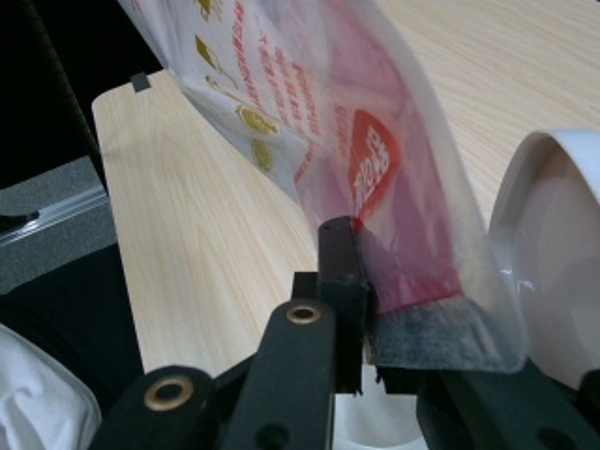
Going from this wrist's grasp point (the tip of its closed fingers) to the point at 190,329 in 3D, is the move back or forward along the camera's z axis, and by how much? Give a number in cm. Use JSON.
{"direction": "forward", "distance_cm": 18.1}

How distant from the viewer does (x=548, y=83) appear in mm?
385

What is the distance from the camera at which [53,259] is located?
1.231 m

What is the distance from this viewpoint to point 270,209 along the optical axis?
0.350 m

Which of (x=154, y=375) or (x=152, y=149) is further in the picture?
(x=152, y=149)

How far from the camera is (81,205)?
1.351 m

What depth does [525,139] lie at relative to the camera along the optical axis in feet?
0.380

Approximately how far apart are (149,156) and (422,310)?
41.2cm

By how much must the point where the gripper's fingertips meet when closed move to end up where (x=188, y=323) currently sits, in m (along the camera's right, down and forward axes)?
(-0.094, 0.064, 0.184)

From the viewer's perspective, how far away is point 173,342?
0.289 metres

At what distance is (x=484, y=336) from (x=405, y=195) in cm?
2.7

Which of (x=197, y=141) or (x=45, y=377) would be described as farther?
(x=197, y=141)

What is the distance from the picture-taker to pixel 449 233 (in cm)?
6.3

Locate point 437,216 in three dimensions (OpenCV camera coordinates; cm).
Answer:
(2.2, -0.1, 6.5)

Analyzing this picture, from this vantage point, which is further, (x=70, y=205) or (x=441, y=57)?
(x=70, y=205)

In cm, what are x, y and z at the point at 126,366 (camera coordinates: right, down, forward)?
(-15.9, 13.1, 38.4)

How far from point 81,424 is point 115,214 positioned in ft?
0.575

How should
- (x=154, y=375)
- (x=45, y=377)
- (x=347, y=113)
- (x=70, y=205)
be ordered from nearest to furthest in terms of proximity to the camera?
(x=154, y=375), (x=347, y=113), (x=45, y=377), (x=70, y=205)

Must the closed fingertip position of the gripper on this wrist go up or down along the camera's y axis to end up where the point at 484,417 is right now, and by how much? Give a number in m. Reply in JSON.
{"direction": "down", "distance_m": 0.021}

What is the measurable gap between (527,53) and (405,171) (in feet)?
1.488

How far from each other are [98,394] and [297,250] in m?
0.226

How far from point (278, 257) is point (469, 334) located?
0.256 meters

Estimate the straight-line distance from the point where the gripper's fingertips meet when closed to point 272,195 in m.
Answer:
0.253

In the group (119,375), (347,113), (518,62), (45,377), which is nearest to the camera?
(347,113)

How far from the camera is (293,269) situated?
307 mm

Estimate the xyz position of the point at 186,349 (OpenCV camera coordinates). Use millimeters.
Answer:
(-77, 85, 282)

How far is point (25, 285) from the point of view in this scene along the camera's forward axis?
452 mm
